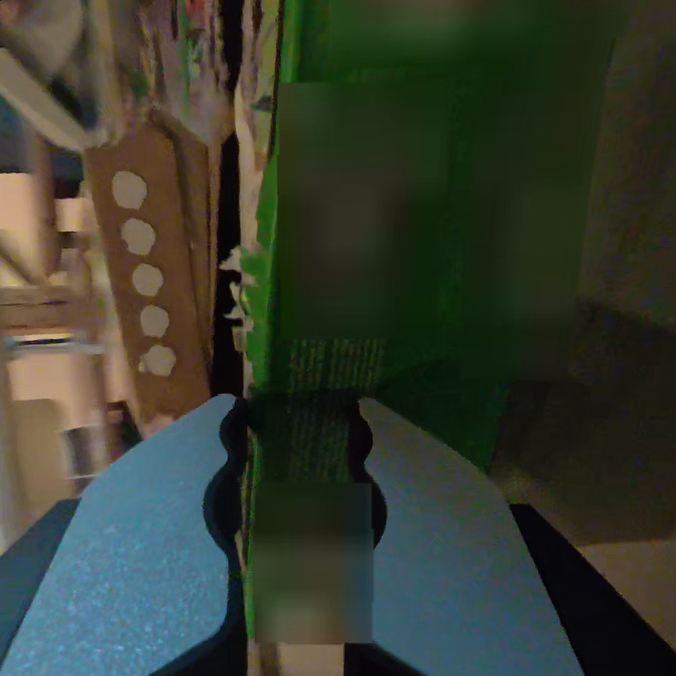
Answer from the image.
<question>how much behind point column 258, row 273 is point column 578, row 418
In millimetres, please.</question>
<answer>~42 millimetres</answer>
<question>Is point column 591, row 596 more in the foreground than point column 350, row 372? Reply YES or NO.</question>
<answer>YES</answer>
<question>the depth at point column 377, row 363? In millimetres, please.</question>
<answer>~130 millimetres</answer>
